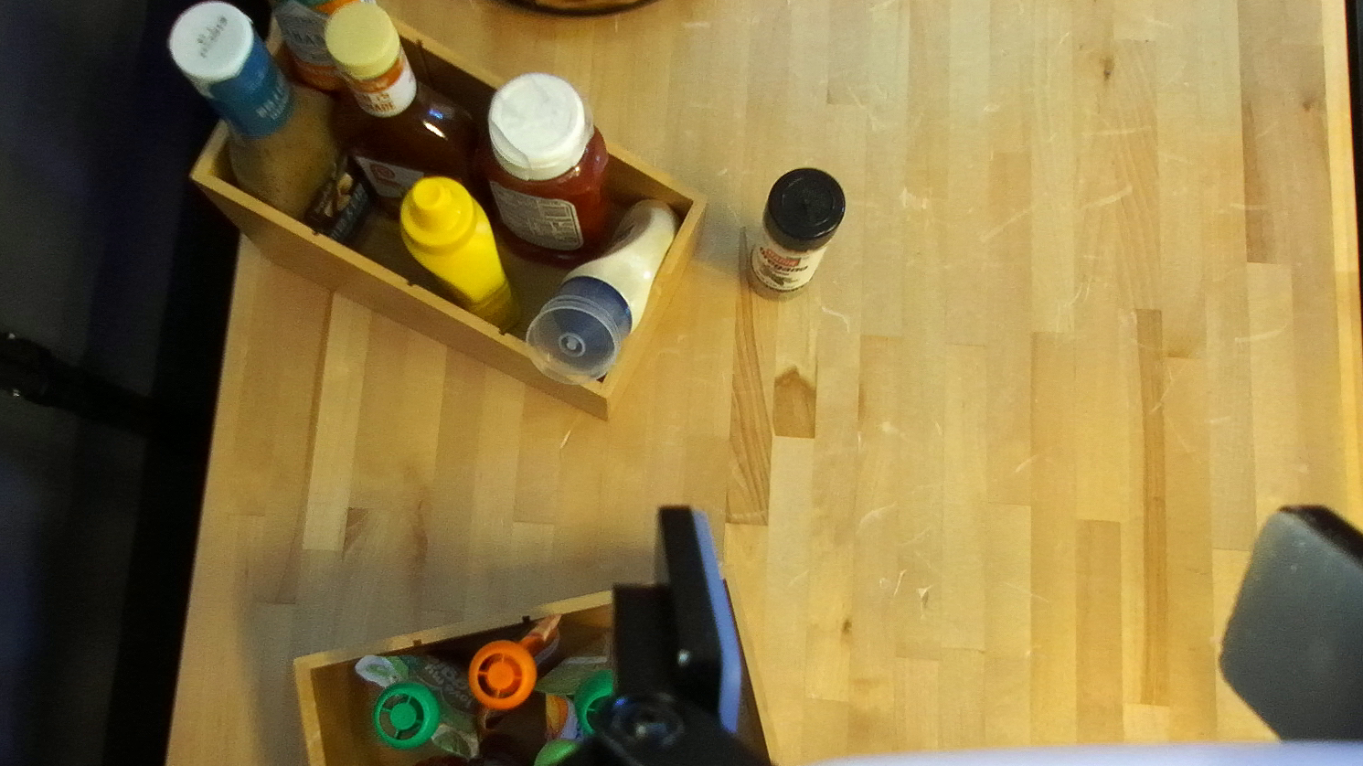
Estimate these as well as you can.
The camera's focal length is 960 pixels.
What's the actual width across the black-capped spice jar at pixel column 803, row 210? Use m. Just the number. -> 0.040
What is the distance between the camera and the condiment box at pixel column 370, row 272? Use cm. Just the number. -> 57.2
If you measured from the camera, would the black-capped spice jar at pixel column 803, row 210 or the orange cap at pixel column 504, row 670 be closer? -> orange cap
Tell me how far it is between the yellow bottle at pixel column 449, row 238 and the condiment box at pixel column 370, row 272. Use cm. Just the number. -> 7.3
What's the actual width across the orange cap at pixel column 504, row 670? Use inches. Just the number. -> 1.3
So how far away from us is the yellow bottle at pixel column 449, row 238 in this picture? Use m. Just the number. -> 0.523
